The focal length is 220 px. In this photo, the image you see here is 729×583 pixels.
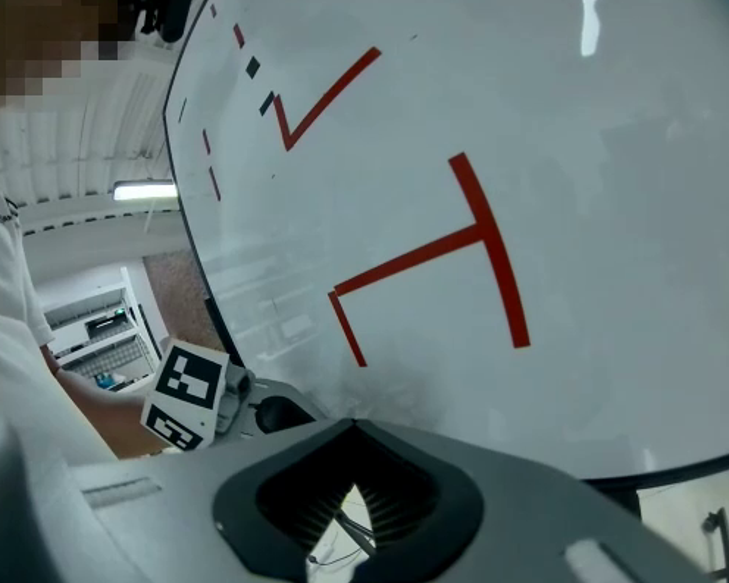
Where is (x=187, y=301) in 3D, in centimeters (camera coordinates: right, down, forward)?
(-394.3, 17.4, 414.9)

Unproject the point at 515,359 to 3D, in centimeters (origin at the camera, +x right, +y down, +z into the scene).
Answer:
(10.0, 4.3, 12.7)

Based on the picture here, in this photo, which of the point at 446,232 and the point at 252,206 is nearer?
the point at 446,232

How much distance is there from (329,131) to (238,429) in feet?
0.91

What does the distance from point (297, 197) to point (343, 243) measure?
0.222 feet

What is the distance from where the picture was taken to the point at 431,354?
0.538 ft

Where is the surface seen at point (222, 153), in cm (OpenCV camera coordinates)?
(-19.8, -19.9, 25.7)

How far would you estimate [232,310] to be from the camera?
0.38m

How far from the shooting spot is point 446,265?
0.458ft

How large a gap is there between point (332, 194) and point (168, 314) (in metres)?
6.15

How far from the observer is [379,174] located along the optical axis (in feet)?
0.48

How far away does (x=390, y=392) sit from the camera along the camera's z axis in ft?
0.66

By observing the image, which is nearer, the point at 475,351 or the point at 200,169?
the point at 475,351

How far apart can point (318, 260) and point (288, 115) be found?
14.3cm

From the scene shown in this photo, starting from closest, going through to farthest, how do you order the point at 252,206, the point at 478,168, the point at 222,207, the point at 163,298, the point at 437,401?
the point at 478,168
the point at 437,401
the point at 252,206
the point at 222,207
the point at 163,298

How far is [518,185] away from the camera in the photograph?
10.2 centimetres

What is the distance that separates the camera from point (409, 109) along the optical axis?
120mm

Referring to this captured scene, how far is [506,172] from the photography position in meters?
0.10

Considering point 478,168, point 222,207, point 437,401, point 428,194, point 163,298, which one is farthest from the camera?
point 163,298

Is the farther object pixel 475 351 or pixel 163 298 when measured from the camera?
pixel 163 298

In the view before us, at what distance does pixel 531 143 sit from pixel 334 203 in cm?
14.1

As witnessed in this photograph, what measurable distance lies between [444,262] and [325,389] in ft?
0.73

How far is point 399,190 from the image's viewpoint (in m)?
0.14
